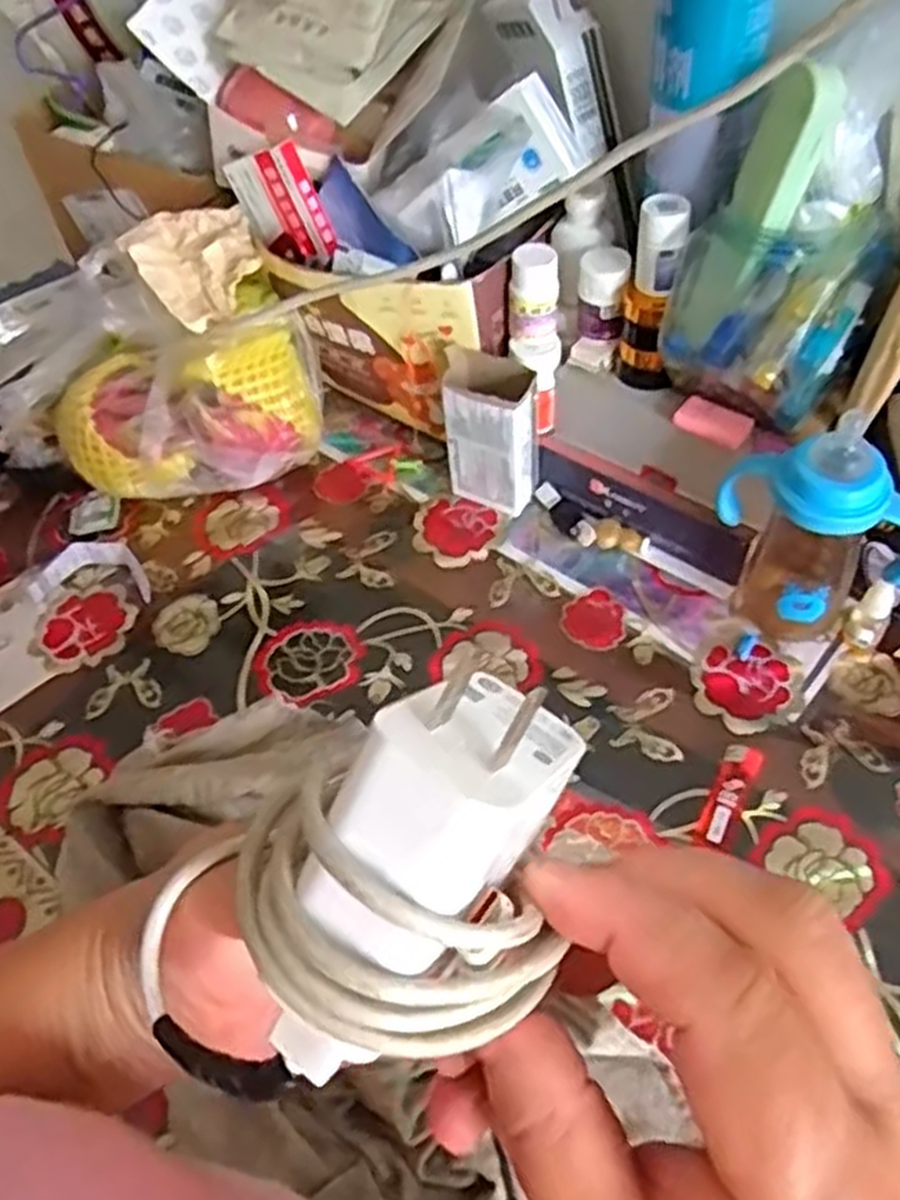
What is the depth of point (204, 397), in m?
0.692
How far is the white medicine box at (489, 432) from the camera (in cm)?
71.4
